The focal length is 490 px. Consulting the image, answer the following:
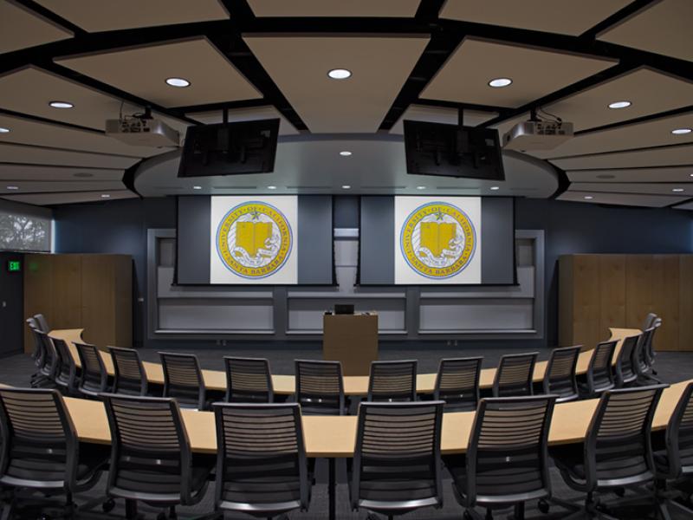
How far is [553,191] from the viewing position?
938cm

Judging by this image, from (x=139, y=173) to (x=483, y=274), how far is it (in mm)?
6826

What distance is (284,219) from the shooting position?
10188mm

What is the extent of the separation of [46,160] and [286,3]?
5.15 metres

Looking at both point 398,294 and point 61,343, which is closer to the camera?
point 61,343

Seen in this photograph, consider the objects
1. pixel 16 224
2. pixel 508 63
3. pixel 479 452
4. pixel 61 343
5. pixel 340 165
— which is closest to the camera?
pixel 479 452

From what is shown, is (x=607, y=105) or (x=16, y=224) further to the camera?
(x=16, y=224)

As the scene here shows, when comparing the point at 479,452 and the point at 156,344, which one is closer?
the point at 479,452

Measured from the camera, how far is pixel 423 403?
243 cm

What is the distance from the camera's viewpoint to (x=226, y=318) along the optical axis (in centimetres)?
1056

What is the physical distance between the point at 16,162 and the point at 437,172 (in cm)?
553

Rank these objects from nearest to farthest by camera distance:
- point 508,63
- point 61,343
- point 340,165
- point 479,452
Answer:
1. point 479,452
2. point 508,63
3. point 61,343
4. point 340,165

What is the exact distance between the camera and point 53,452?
2807 mm

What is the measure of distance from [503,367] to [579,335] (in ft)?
21.9

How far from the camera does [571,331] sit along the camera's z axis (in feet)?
33.3

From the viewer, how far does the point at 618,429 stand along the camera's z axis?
285 cm

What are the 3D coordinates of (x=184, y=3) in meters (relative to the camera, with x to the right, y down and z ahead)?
(-0.84, -1.32, 2.52)

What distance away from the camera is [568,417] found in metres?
3.19

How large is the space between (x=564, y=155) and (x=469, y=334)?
17.0 ft

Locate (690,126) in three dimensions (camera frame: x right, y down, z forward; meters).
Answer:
(3.32, -1.28, 4.71)

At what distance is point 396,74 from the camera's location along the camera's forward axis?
138 inches

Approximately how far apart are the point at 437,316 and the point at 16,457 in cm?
865

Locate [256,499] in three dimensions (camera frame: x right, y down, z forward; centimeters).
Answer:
(-46, 123, 250)
